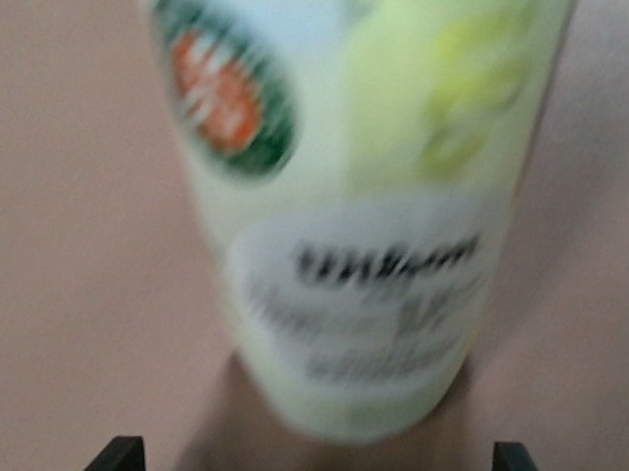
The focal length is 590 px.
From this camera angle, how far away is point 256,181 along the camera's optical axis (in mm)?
103

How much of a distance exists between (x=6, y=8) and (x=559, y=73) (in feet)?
1.000

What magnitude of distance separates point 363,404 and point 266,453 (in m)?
0.037

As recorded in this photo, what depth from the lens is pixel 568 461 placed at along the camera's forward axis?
6.33 inches

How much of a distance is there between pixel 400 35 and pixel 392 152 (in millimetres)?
19

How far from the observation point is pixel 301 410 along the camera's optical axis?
162 mm

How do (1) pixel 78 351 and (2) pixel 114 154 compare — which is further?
(2) pixel 114 154

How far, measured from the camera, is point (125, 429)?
6.96 inches

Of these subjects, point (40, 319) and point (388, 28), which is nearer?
point (388, 28)

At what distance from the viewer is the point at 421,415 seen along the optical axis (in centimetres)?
17.0

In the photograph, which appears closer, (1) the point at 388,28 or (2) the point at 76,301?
(1) the point at 388,28

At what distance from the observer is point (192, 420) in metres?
0.177

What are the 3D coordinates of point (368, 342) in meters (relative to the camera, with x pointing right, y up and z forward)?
(0.012, -0.024, 0.129)

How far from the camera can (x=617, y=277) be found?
0.663 feet

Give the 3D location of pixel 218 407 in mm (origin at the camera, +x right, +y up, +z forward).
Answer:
(-29, -52, 179)

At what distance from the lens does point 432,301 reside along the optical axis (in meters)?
0.122

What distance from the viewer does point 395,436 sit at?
170 millimetres

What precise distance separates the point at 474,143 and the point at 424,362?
6.7cm

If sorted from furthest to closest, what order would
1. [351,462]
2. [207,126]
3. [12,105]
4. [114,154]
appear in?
[12,105]
[114,154]
[351,462]
[207,126]

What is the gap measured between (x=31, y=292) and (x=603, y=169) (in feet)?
0.745

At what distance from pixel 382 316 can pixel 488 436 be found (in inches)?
2.83

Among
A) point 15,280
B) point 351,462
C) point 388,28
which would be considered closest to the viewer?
point 388,28

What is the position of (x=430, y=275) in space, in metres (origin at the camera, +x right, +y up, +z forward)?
(0.023, -0.008, 0.116)
